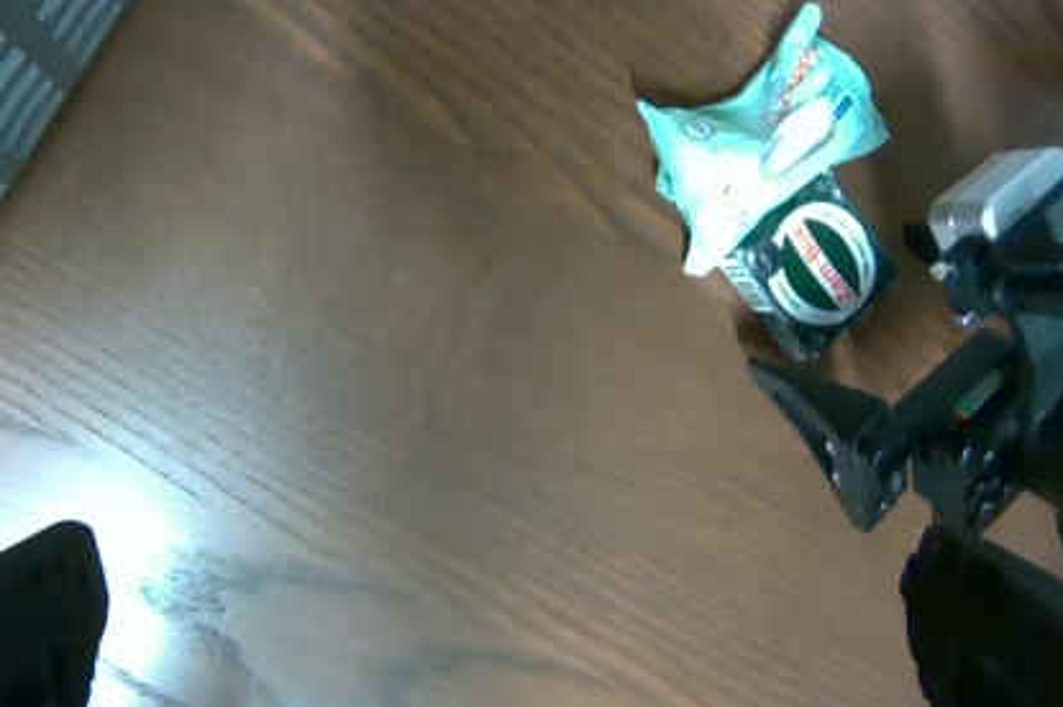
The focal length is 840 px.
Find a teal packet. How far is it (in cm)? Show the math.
Position in the image: (751, 147)
Edge pixels: (661, 194), (864, 75)
Size in pixels = √((864 − 661)² + (194 − 75)²) = 235 px
Real size ≈ 10.6 cm
Depth = focal length × real size ÷ size in pixels = 840 × 10.6 ÷ 235 = 37.9 cm
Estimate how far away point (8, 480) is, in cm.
31.9
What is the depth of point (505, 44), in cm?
36.5
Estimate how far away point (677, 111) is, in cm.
35.4
